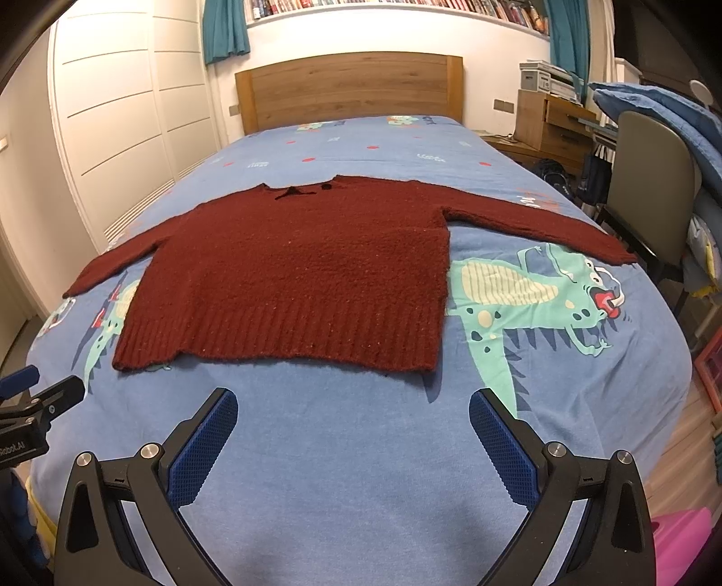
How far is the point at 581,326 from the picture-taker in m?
0.256

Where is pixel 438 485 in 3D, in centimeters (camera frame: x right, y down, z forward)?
(6.0, 13.0, 16.6)

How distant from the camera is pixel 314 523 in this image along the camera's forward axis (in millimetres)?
154

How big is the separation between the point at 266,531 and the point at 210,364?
173 millimetres

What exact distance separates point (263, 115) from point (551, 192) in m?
1.859

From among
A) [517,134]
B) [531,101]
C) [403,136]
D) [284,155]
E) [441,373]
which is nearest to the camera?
[441,373]

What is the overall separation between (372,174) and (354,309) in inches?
18.10

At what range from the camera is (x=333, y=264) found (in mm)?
345

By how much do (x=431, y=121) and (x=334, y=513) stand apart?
1.780 metres

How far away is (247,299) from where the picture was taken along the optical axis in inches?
12.36

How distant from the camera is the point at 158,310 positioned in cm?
29.9

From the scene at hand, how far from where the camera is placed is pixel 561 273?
1.054ft

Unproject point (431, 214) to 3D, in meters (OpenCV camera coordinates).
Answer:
(0.118, -0.147, 0.413)

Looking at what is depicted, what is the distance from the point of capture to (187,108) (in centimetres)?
122.2

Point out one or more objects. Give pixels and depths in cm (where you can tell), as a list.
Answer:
- pink box [682, 541]
- wooden desk [551, 122]: 108.9 cm
- chair [650, 180]
- dark red knitted sweater [298, 280]: 33.0 cm

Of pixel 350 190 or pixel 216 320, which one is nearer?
pixel 216 320

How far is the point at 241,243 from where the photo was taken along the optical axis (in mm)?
398

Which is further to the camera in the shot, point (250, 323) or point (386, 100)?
point (386, 100)
